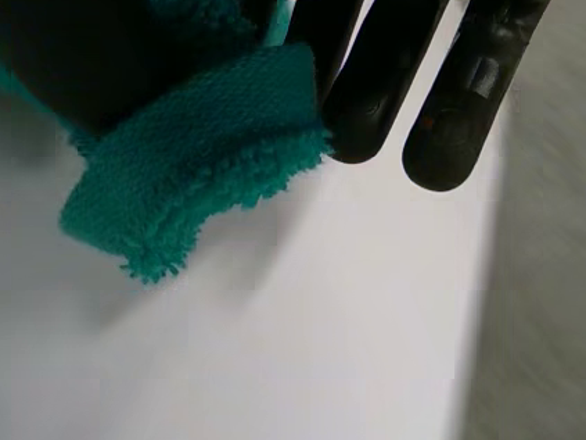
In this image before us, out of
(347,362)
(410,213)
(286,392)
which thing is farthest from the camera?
(410,213)

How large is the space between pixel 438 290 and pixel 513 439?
2.357ft

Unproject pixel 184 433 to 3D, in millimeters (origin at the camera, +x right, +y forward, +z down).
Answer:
(-28, 142, 54)

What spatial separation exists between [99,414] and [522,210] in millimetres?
632

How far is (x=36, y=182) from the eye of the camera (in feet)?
0.423

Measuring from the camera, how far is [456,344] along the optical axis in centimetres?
27.6

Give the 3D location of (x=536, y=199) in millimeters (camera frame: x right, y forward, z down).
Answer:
(287, 653, -25)

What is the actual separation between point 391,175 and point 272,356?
0.139 meters

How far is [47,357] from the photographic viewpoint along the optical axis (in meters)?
0.121

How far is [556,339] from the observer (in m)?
0.747

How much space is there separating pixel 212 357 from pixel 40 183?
0.218ft

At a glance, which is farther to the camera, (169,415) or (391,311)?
(391,311)

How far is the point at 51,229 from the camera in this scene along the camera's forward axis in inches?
5.10

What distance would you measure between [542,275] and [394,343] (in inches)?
21.42

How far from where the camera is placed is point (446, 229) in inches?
12.44

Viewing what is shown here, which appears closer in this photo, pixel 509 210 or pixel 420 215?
pixel 420 215

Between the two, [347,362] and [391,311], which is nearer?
[347,362]

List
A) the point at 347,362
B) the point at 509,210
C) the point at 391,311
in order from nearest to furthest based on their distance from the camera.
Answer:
the point at 347,362 < the point at 391,311 < the point at 509,210

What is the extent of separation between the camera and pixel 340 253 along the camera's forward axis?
0.222 metres

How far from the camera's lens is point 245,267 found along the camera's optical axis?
17.8 cm

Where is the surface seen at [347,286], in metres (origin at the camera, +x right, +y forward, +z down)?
(0.021, 0.219, 0.026)

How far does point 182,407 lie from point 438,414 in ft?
0.451

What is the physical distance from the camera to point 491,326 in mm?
778
